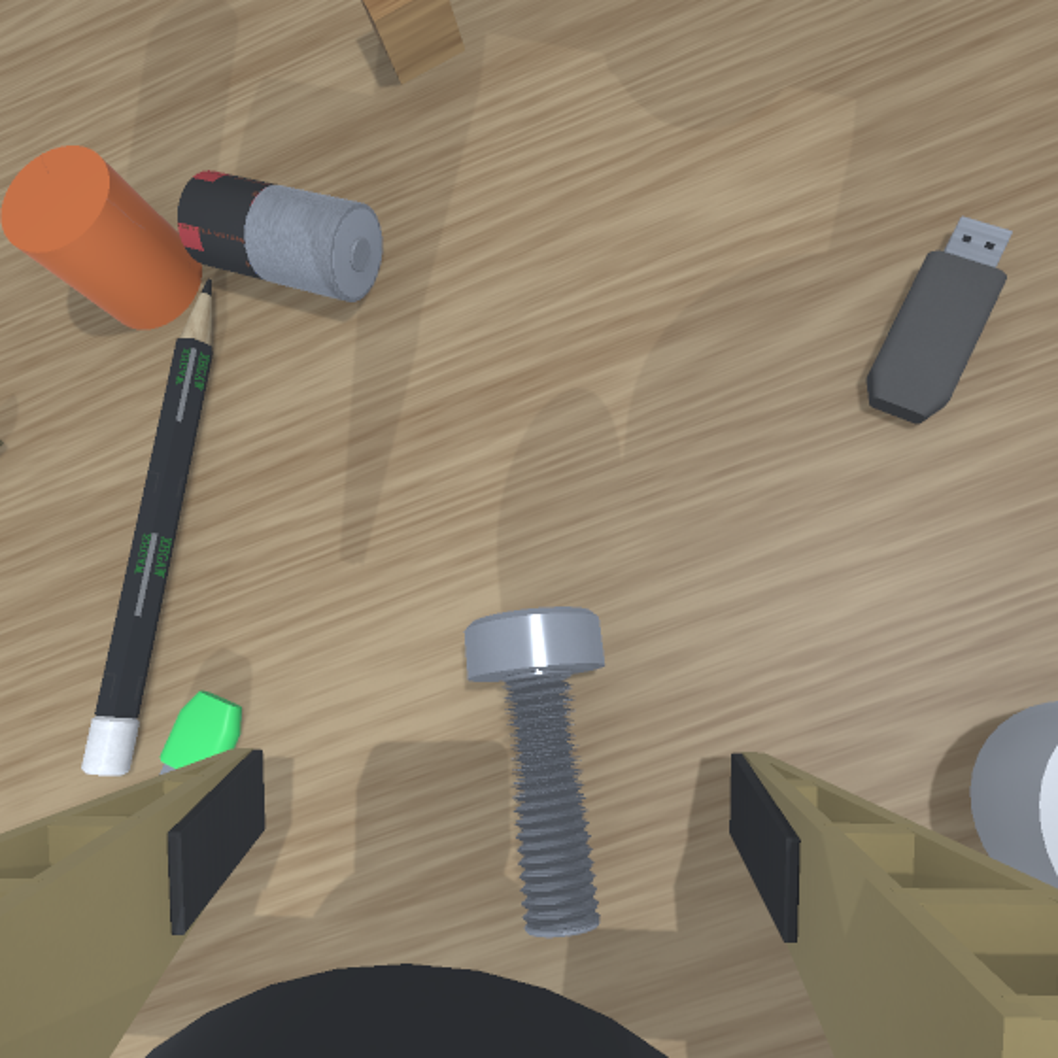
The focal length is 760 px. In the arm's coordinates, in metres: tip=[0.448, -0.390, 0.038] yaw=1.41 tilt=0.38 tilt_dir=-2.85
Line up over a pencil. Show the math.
Pencil: pixel (152, 548)
Spot straight below the gripper: (520, 782)
Offset right in the image ~ -0.097 m
Offset up in the image ~ 0.057 m
Image right, in the arm's axes = (cos(yaw), sin(yaw)) = (cos(1.41), sin(1.41)) = (0.160, 0.987)
Image up, in the arm's axes = (-sin(yaw), cos(yaw)) = (-0.987, 0.160)
Move = offset right * image right + offset up * image up = -0.097 * (0.160, 0.987) + 0.057 * (-0.987, 0.160) = (-0.072, -0.087) m
Target = tip + move = (0.448, -0.390) + (-0.072, -0.087) = (0.376, -0.477) m
Distance to move = sqrt((-0.072)**2 + (-0.087)**2) = 0.113 m
Lined up to begin with (within 0.02 m)? 0.113 >= 0.02, so no
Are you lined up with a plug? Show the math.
Plug: pixel (201, 732)
Spot straight below the gripper: (520, 782)
Offset right in the image ~ -0.079 m
Offset up in the image ~ 0.011 m
Image right, in the arm's axes = (cos(yaw), sin(yaw)) = (cos(1.41), sin(1.41)) = (0.160, 0.987)
Image up, in the arm's axes = (-sin(yaw), cos(yaw)) = (-0.987, 0.160)
Move = offset right * image right + offset up * image up = -0.079 * (0.160, 0.987) + 0.011 * (-0.987, 0.160) = (-0.023, -0.076) m
Target = tip + move = (0.448, -0.390) + (-0.023, -0.076) = (0.425, -0.466) m
Distance to move = sqrt((-0.023)**2 + (-0.076)**2) = 0.079 m
Lined up (within 0.02 m)? 0.079 >= 0.02, so no
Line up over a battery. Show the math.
Battery: pixel (280, 235)
Spot straight below the gripper: (520, 782)
Offset right in the image ~ -0.060 m
Offset up in the image ~ 0.137 m
Image right, in the arm's axes = (cos(yaw), sin(yaw)) = (cos(1.41), sin(1.41)) = (0.160, 0.987)
Image up, in the arm's axes = (-sin(yaw), cos(yaw)) = (-0.987, 0.160)
Move = offset right * image right + offset up * image up = -0.060 * (0.160, 0.987) + 0.137 * (-0.987, 0.160) = (-0.145, -0.037) m
Target = tip + move = (0.448, -0.390) + (-0.145, -0.037) = (0.303, -0.427) m
Distance to move = sqrt((-0.145)**2 + (-0.037)**2) = 0.150 m
Lined up to begin with (within 0.02 m)? 0.150 >= 0.02, so no
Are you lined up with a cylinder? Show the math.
Cylinder: pixel (101, 237)
Spot straight below the gripper: (520, 782)
Offset right in the image ~ -0.104 m
Offset up in the image ~ 0.134 m
Image right, in the arm's axes = (cos(yaw), sin(yaw)) = (cos(1.41), sin(1.41)) = (0.160, 0.987)
Image up, in the arm's axes = (-sin(yaw), cos(yaw)) = (-0.987, 0.160)
Move = offset right * image right + offset up * image up = -0.104 * (0.160, 0.987) + 0.134 * (-0.987, 0.160) = (-0.149, -0.081) m
Target = tip + move = (0.448, -0.390) + (-0.149, -0.081) = (0.299, -0.471) m
Distance to move = sqrt((-0.149)**2 + (-0.081)**2) = 0.170 m
Lined up (within 0.02 m)? 0.170 >= 0.02, so no
